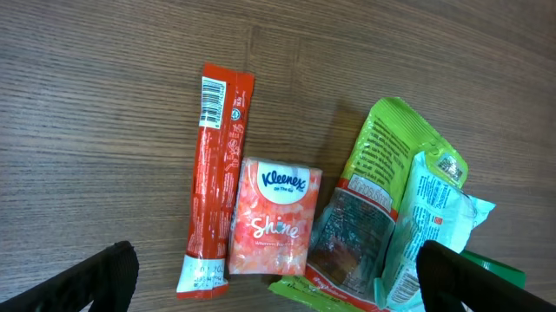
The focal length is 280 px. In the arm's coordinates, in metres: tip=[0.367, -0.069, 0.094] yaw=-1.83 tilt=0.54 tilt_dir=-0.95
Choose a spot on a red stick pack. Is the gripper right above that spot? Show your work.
Red stick pack: at (227, 91)
Spot straight below the gripper: (225, 201)
Error right in the image ≈ 0.003 m
Error up in the image ≈ 0.072 m
Image right, in the arm's axes = (cos(yaw), sin(yaw)) = (cos(-1.83), sin(-1.83)) = (-0.256, -0.967)
Image up, in the arm's axes = (-sin(yaw), cos(yaw)) = (0.967, -0.256)
Move = error right × image right + error up × image up = 0.003 × (-0.256, -0.967) + 0.072 × (0.967, -0.256) = (0.069, -0.021) m
New position = tip + move = (0.367, -0.069) + (0.069, -0.021) = (0.436, -0.090) m
Length of the move = √(0.069² + (-0.021)²) = 0.072 m
Lined up (within 0.02 m)? 0.072 ≥ 0.02, so no
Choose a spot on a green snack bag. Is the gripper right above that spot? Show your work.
Green snack bag: at (354, 225)
Spot straight below the gripper: (225, 201)
Error right in the image ≈ 0.092 m
Error up in the image ≈ -0.022 m
Image right, in the arm's axes = (cos(yaw), sin(yaw)) = (cos(-1.83), sin(-1.83)) = (-0.256, -0.967)
Image up, in the arm's axes = (-sin(yaw), cos(yaw)) = (0.967, -0.256)
Move = error right × image right + error up × image up = 0.092 × (-0.256, -0.967) + (-0.022) × (0.967, -0.256) = (-0.045, -0.083) m
New position = tip + move = (0.367, -0.069) + (-0.045, -0.083) = (0.322, -0.152) m
Length of the move = √((-0.045)² + (-0.083)²) = 0.094 m
Lined up (within 0.02 m)? 0.094 ≥ 0.02, so no
